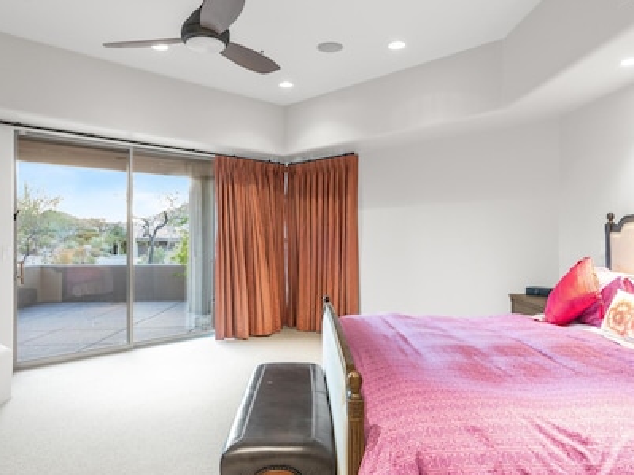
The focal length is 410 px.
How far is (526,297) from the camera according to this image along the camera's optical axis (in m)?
3.47

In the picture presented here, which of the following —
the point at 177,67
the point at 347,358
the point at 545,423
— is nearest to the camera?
the point at 545,423

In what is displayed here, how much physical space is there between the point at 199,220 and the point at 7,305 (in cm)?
217

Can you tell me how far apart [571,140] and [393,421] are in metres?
3.26

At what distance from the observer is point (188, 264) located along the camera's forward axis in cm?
508

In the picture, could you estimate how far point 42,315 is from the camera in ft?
17.2

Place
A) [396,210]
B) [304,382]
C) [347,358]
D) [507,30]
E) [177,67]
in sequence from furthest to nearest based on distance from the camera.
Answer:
[396,210] → [177,67] → [507,30] → [304,382] → [347,358]

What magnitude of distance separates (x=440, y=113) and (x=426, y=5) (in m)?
1.07

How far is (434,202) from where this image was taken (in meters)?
4.50

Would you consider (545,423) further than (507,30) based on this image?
No

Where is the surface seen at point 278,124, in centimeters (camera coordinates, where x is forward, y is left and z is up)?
(515, 49, 142)

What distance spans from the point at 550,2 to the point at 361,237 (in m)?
2.93

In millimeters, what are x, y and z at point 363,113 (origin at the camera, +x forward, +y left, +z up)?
(4398, -483, 1323)

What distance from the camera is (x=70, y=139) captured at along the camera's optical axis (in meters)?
3.97

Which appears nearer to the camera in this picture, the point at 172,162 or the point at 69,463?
the point at 69,463

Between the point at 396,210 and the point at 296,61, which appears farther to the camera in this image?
the point at 396,210

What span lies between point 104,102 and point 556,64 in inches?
145

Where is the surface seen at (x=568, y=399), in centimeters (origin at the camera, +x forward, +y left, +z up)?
(143, -85, -55)

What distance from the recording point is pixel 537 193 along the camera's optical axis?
3.85m

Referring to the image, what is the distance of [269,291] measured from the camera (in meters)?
5.30

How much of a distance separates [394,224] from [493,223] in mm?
1078

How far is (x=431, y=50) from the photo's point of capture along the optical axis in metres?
3.64

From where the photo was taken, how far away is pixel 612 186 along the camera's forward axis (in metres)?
3.15
